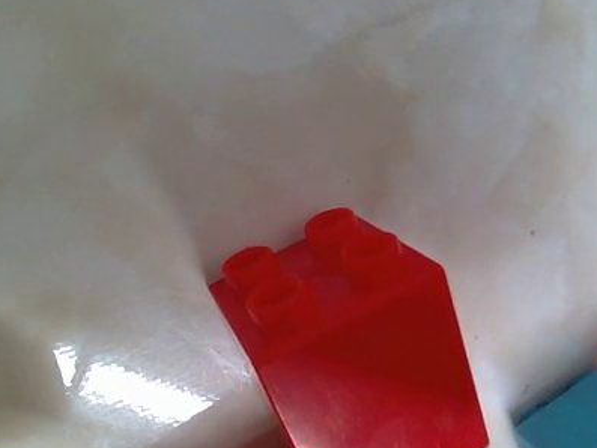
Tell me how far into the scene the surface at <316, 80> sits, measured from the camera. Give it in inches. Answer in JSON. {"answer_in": 4.1}
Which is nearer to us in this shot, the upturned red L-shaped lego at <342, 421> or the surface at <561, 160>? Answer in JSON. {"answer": "upturned red L-shaped lego at <342, 421>"}
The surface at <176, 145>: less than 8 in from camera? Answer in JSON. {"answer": true}
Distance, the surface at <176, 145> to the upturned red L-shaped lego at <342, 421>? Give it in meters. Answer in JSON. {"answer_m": 0.052}
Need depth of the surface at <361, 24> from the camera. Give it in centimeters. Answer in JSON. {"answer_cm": 10.5}
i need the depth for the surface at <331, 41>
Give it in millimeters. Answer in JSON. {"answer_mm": 104}
